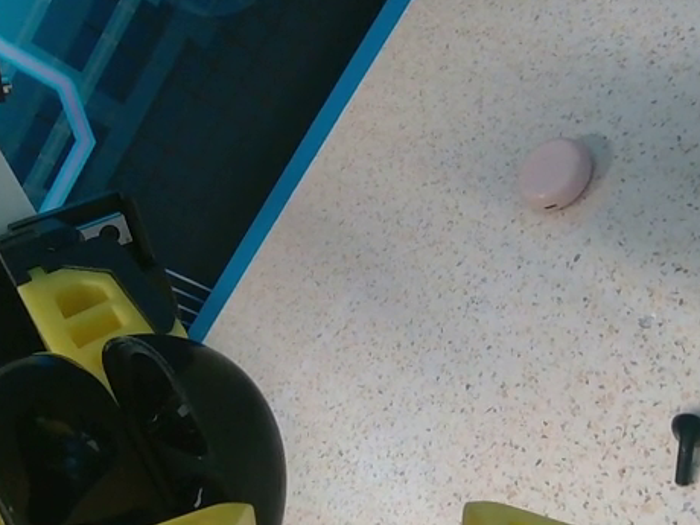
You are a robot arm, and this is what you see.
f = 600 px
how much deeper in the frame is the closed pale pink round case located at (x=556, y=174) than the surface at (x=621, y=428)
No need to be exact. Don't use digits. Eight centimetres
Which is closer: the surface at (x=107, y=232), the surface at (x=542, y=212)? The surface at (x=107, y=232)
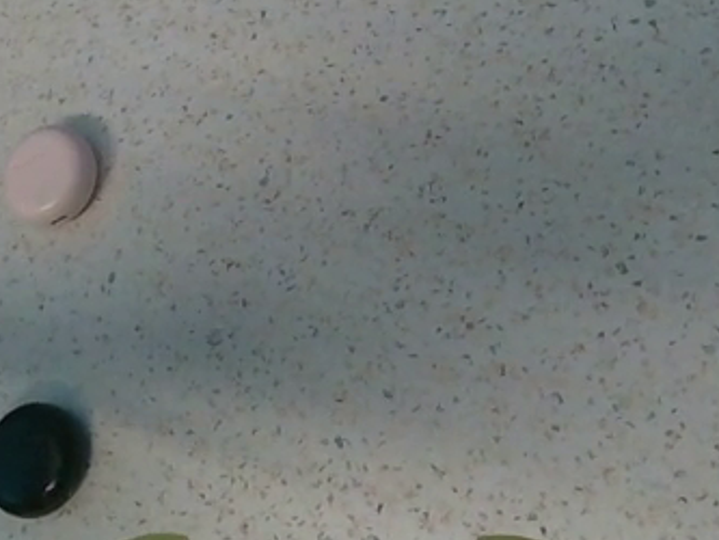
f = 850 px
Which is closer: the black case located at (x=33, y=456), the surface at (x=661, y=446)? The surface at (x=661, y=446)
